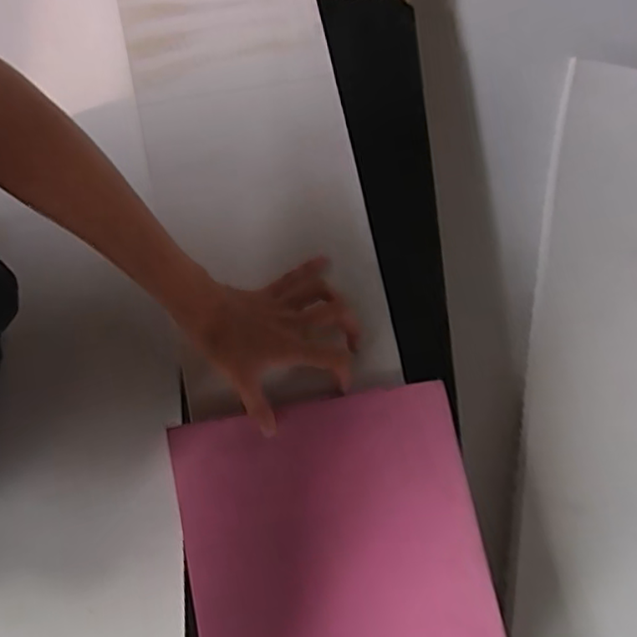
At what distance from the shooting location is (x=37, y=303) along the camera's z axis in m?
0.534

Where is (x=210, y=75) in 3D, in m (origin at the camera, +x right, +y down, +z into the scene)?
(-0.101, -0.222, 0.494)

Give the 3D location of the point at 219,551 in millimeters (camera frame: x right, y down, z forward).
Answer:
(-82, 166, 469)

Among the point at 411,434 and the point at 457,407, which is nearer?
the point at 411,434

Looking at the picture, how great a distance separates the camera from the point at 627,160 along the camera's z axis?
639 millimetres

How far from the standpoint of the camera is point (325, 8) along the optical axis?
53.8 cm

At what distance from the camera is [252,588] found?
0.468 meters

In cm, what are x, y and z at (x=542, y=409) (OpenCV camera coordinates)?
(19.9, 7.4, 63.3)

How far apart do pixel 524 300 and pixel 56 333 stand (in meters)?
0.447

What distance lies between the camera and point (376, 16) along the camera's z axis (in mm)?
543

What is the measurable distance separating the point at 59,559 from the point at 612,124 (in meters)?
0.668

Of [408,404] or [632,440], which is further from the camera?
[632,440]

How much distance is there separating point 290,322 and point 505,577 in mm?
305

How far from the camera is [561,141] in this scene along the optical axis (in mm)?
632

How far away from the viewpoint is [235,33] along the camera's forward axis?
499 mm

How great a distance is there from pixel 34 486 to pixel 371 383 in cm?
31.3

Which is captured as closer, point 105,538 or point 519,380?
point 105,538

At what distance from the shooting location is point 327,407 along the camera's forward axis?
48.7cm

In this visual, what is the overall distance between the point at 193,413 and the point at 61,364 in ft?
0.528

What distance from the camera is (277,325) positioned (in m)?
0.449

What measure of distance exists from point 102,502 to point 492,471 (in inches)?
13.81
